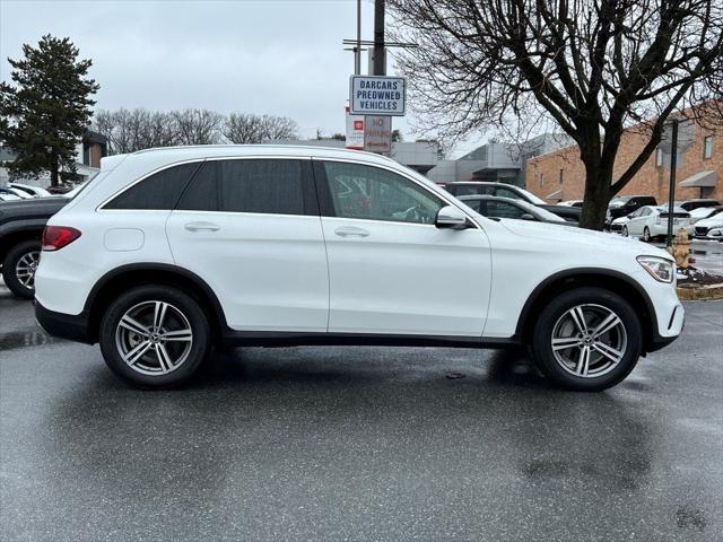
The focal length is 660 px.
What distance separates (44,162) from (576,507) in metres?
57.2

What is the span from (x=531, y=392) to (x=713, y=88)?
765cm

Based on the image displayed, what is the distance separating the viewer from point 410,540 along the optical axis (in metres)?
2.92

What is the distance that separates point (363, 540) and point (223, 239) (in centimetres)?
256

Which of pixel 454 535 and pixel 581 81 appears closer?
pixel 454 535

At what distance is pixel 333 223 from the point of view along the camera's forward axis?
4836mm

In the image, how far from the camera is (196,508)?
320 centimetres

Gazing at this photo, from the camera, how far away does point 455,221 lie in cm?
472

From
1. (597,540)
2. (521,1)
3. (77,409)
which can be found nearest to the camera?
(597,540)

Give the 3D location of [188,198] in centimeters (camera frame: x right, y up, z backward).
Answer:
(-130, 54, -493)

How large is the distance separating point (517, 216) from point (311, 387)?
9714mm

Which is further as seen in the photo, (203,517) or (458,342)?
(458,342)

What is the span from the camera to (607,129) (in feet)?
36.5

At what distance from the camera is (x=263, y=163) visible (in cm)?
500

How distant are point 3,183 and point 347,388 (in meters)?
59.9

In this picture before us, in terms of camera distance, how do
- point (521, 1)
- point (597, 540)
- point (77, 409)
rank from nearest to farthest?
point (597, 540) < point (77, 409) < point (521, 1)

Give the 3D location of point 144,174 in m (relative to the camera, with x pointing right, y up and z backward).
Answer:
(-1.64, 0.73, -4.96)

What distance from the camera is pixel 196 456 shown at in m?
3.82

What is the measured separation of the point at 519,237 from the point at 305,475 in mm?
2410

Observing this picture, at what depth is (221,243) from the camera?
479 cm

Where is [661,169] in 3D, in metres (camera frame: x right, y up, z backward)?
(19.17, 6.46, -42.12)

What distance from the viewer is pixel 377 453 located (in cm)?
389

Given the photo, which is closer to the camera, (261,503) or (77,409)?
(261,503)
